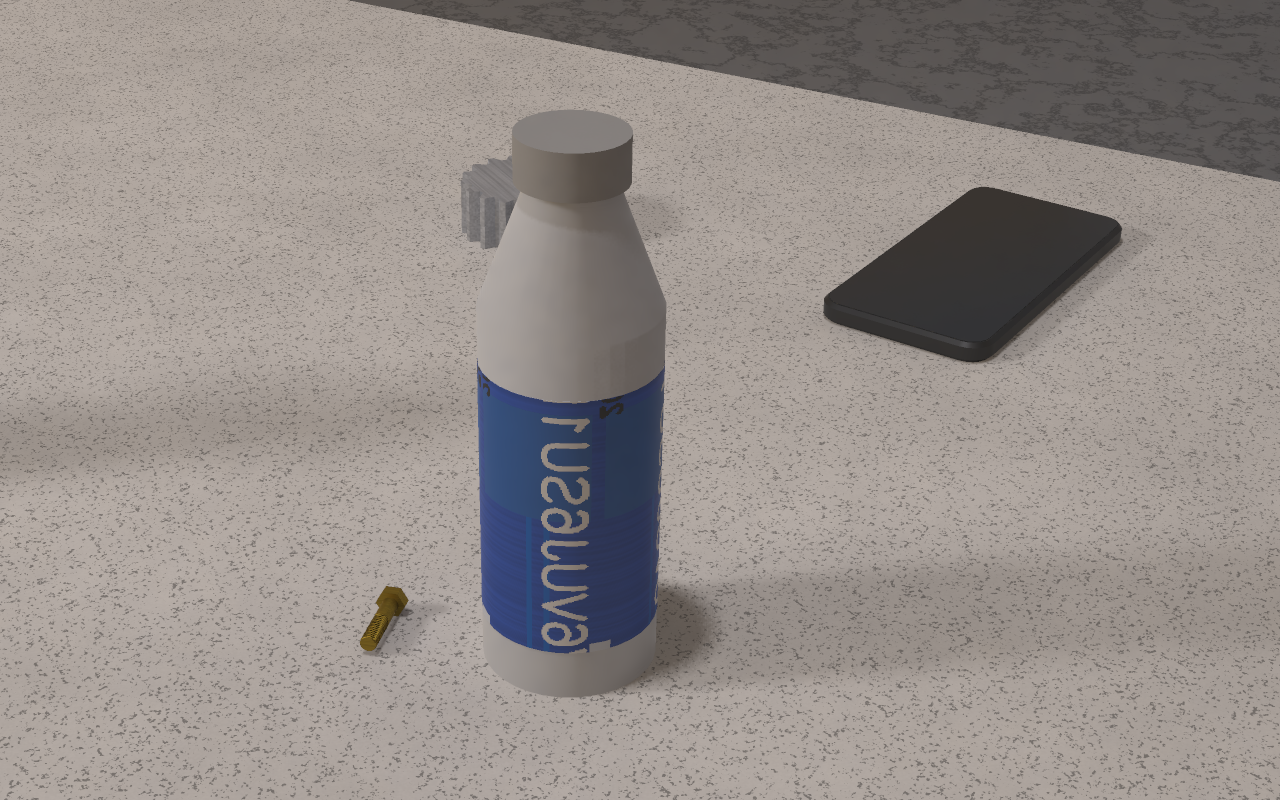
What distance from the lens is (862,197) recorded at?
2.792 feet

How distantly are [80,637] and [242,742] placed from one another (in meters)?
0.07

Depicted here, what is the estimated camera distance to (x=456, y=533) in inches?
23.95

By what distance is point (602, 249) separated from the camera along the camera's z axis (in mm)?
483

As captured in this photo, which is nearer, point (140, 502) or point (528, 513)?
point (528, 513)

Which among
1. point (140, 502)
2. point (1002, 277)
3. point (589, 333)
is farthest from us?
point (1002, 277)

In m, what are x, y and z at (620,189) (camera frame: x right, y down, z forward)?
(-0.005, -0.052, 0.481)

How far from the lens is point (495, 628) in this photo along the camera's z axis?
0.54 m

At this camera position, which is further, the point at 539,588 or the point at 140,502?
the point at 140,502

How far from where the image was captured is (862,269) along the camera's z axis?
0.77 metres

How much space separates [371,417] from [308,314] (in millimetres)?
85

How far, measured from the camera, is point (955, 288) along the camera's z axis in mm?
753

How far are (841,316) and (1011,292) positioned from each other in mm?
69

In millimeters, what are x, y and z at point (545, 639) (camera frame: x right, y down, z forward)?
(-26, 65, 528)

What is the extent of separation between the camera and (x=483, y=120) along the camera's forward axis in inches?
36.32

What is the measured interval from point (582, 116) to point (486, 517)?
0.11m

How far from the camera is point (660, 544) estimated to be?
605 millimetres
